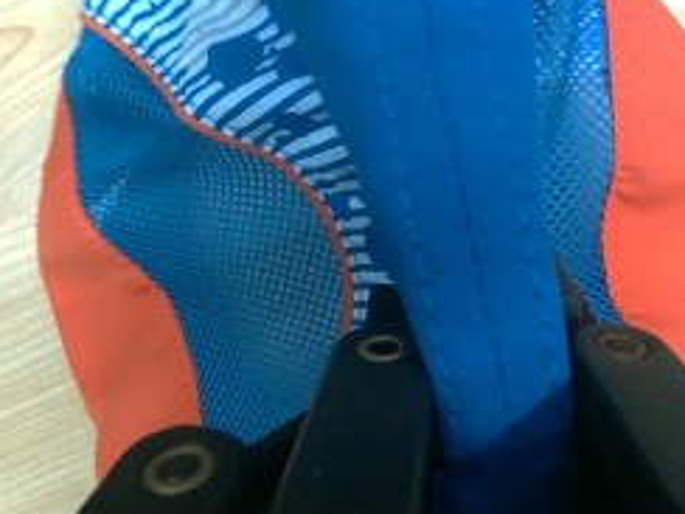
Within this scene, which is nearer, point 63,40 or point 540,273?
point 540,273

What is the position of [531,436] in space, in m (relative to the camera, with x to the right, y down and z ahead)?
(0.023, 0.022, 0.074)

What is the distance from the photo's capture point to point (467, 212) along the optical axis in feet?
0.240

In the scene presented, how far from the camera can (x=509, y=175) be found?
0.072m

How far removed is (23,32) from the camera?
0.188 meters

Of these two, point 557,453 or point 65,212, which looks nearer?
point 557,453

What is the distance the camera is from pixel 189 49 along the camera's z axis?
0.539ft

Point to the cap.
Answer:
[237,217]

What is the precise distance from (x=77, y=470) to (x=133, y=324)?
0.045m

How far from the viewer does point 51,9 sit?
7.38 inches

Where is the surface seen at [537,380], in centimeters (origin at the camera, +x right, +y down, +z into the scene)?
(2.4, 1.5, 7.3)

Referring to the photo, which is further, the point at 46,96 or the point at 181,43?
the point at 46,96

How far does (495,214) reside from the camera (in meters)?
0.073

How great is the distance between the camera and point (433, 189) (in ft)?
0.242

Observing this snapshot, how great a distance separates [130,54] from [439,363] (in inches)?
5.34

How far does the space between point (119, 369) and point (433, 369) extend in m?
0.119

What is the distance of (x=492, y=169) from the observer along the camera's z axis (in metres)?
0.073

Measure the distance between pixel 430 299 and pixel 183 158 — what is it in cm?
10.8
